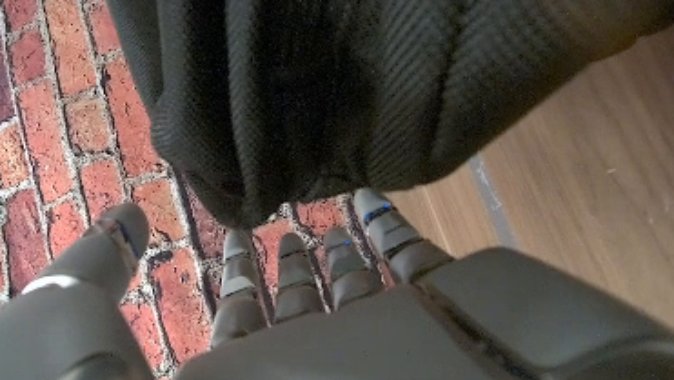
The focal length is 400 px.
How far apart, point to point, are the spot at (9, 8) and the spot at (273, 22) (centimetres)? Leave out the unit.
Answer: 77.4
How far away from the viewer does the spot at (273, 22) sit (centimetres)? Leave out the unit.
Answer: 8.4
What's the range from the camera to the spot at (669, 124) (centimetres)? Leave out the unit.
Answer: 17.0
